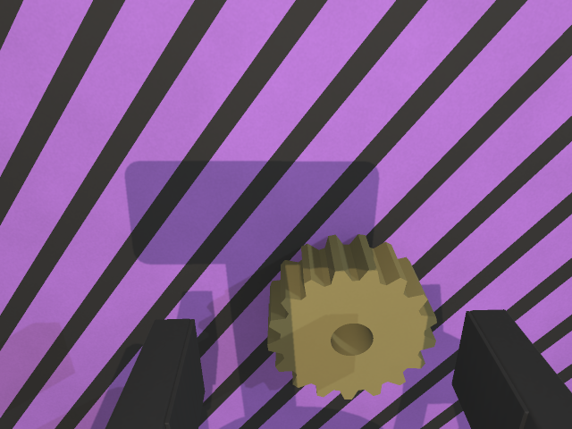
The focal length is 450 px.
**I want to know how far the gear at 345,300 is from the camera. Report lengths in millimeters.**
128 millimeters

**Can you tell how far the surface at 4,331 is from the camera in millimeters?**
156 millimeters

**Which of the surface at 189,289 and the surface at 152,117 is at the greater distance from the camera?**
the surface at 189,289

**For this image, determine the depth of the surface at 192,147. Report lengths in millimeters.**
127 millimeters

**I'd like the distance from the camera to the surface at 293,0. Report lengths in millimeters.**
110 millimeters

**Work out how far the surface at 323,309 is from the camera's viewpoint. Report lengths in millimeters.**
129 millimeters

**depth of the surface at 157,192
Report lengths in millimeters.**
133 millimeters

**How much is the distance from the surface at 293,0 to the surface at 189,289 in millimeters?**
92 millimeters

